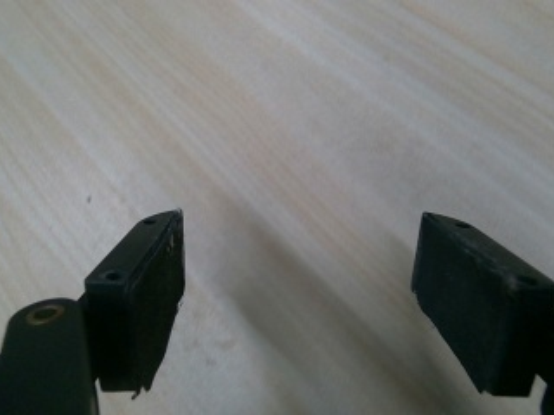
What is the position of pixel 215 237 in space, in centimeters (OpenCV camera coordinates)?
(-2.1, 1.0, 12.6)

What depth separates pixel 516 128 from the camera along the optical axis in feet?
0.391

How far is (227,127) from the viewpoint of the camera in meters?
0.132

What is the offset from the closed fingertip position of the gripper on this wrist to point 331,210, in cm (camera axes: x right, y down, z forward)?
(1.3, -0.6, 1.0)

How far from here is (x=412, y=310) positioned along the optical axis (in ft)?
0.375

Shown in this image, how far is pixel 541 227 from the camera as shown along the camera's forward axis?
0.373ft

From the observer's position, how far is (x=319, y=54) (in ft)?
0.433

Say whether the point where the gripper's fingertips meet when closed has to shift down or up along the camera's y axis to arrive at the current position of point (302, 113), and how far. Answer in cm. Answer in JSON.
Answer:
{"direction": "up", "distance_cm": 3.9}

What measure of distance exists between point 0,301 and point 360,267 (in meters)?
0.129

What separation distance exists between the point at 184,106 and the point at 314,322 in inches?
3.45

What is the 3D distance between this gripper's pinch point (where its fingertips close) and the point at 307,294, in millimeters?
23

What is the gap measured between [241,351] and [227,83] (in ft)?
0.302

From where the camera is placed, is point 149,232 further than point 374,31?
No

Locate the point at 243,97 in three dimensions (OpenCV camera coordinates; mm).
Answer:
(-12, -39, 133)

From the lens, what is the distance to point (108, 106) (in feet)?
0.461

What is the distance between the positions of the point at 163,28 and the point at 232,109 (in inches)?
1.80

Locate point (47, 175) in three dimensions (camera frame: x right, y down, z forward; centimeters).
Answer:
(-8.7, -1.2, 13.9)

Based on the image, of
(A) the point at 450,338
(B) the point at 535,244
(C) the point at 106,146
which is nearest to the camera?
(A) the point at 450,338

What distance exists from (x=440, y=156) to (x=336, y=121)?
3.5 centimetres

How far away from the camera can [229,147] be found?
131 millimetres

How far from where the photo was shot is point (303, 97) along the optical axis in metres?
0.130

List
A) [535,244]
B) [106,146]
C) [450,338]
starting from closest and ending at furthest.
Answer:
[450,338] < [535,244] < [106,146]

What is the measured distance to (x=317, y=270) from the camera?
0.393ft

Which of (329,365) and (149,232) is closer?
(149,232)

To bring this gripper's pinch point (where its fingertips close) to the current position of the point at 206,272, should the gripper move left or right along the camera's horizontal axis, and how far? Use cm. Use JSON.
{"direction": "left", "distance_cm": 2.8}

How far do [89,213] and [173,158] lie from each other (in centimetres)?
3.7
